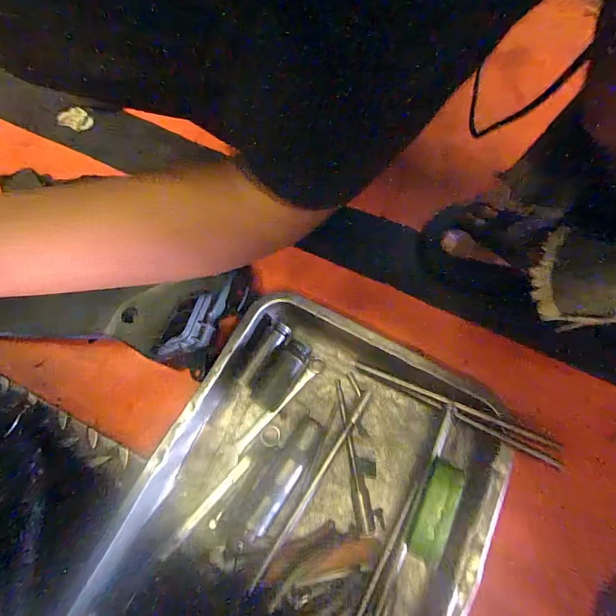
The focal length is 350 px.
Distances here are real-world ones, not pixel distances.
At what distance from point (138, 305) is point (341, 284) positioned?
0.247 metres

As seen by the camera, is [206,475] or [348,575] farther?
[206,475]

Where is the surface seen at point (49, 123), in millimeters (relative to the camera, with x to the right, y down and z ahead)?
(-471, -336, 636)

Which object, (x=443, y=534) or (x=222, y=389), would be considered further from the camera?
(x=222, y=389)

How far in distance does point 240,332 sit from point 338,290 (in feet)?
0.506

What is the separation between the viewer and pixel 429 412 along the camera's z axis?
0.373 metres

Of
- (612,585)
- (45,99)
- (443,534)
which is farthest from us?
(45,99)

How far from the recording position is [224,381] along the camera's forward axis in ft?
1.246

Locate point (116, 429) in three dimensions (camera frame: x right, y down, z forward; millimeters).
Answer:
(-212, 134, 385)

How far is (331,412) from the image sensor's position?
0.382 metres

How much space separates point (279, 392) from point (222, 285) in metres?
0.131

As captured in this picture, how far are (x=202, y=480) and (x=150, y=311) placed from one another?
18.7cm

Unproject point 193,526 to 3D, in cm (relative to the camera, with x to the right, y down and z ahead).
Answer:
(-11.3, 21.5, 34.3)

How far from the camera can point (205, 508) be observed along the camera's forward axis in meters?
0.349

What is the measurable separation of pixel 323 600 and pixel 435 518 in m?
0.137

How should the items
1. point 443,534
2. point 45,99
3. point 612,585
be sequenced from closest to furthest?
point 443,534
point 612,585
point 45,99

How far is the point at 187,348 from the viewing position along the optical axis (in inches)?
14.26

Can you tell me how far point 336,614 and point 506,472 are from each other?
20.0cm

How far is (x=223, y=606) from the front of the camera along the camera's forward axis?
31.2 centimetres

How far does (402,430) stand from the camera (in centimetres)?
37.6

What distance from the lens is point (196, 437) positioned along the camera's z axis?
14.30 inches

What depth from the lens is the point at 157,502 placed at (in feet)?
1.126
